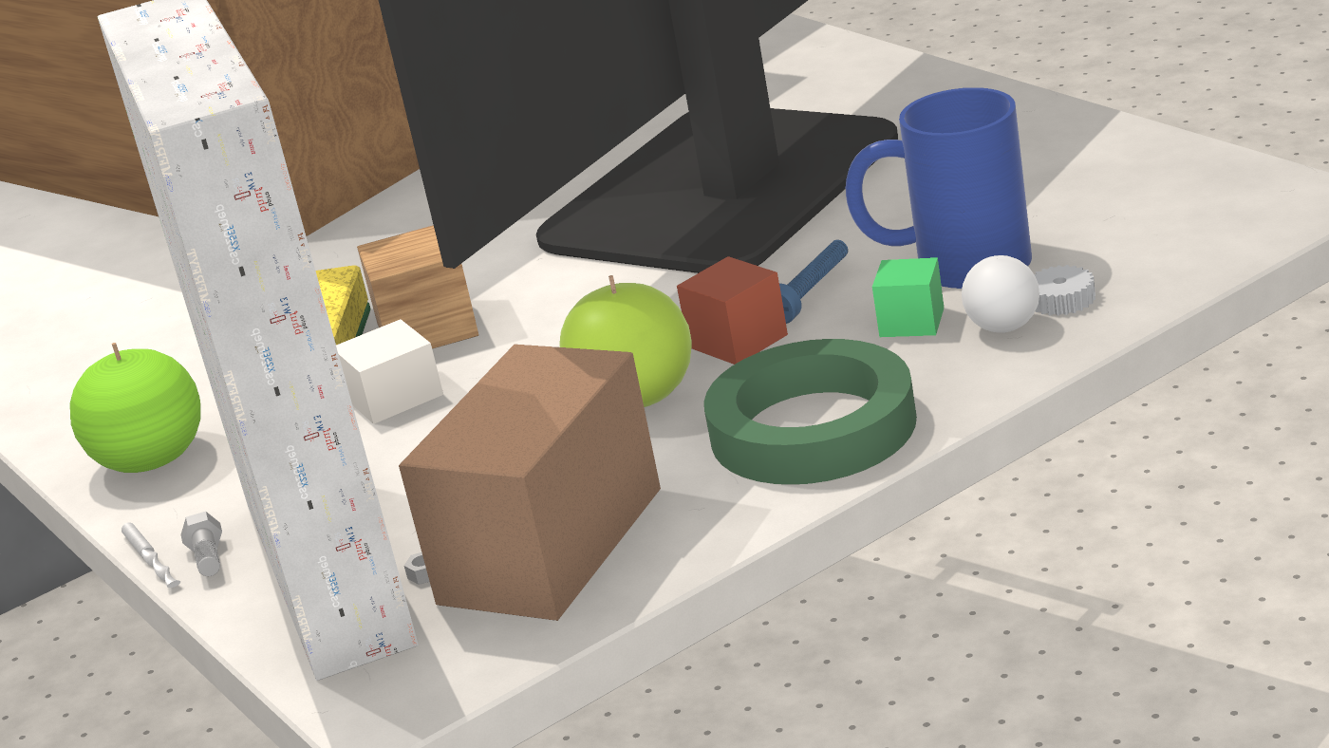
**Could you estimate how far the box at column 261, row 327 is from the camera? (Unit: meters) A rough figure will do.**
1.0 metres

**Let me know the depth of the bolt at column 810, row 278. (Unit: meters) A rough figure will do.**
1.4 metres

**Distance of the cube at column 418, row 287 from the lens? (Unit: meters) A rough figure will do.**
1.4 metres

